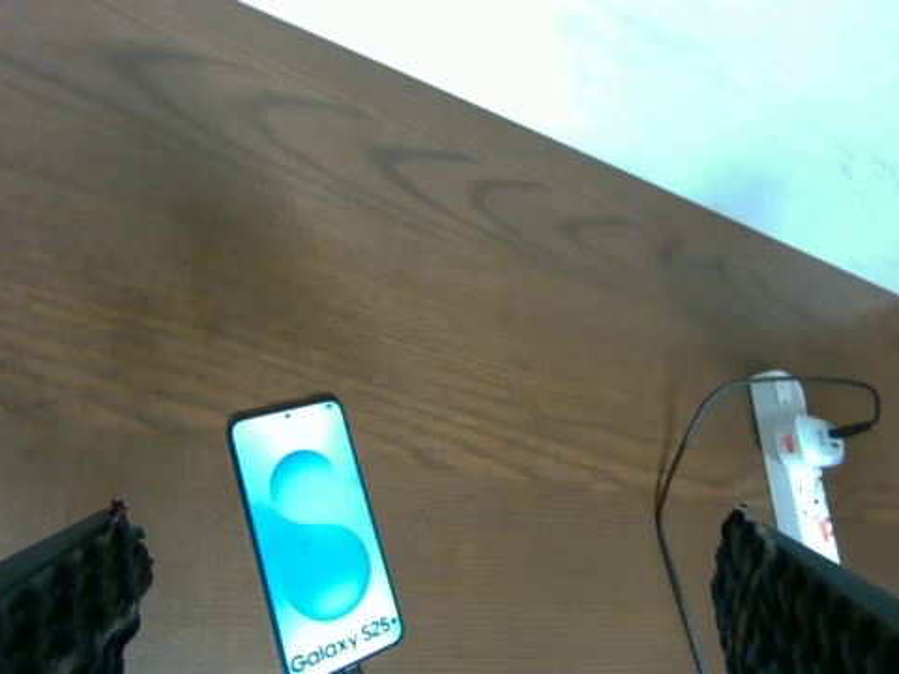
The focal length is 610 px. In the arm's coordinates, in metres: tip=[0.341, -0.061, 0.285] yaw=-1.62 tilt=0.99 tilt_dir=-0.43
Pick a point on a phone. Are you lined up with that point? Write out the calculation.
Phone: pixel (317, 549)
Going straight down, the gripper lands at: (164, 594)
Offset right in the picture ~ 0.081 m
Offset up in the picture ~ 0.028 m
Picture right, in the arm's axes = (cos(yaw), sin(yaw)) = (cos(-1.62), sin(-1.62)) = (-0.049, -0.999)
Picture up, in the arm's axes = (-sin(yaw), cos(yaw)) = (0.999, -0.049)
Move = offset right * picture right + offset up * picture up = 0.081 * (-0.049, -0.999) + 0.028 * (0.999, -0.049) = (0.024, -0.082) m
Goal = tip + move = (0.341, -0.061) + (0.024, -0.082) = (0.365, -0.143) m
Distance to move = sqrt(0.024**2 + (-0.082)**2) = 0.085 m
Lined up (within 0.02 m)? 0.085 >= 0.02, so no
